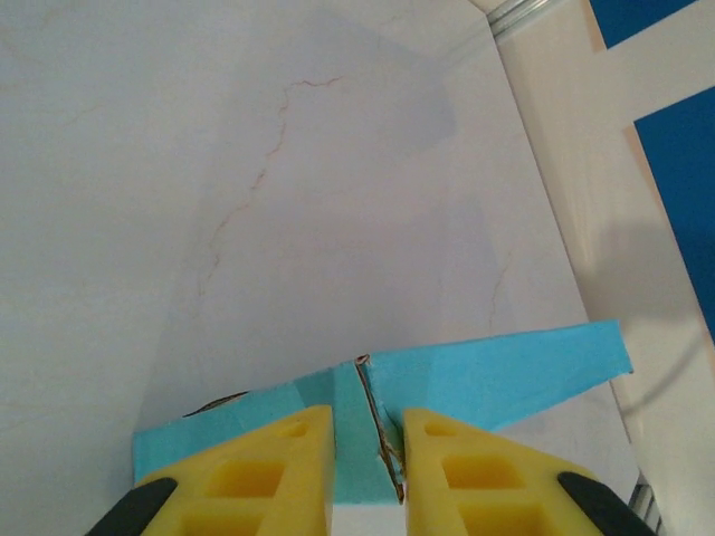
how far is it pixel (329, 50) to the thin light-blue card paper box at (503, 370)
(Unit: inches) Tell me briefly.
11.7 in
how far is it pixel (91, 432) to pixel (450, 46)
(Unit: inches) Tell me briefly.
21.2 in
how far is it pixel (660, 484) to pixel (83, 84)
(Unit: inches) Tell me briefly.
30.8 in
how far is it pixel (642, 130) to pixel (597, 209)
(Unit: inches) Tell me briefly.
4.7 in
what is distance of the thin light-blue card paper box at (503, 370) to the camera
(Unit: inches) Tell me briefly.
About 5.1 in.
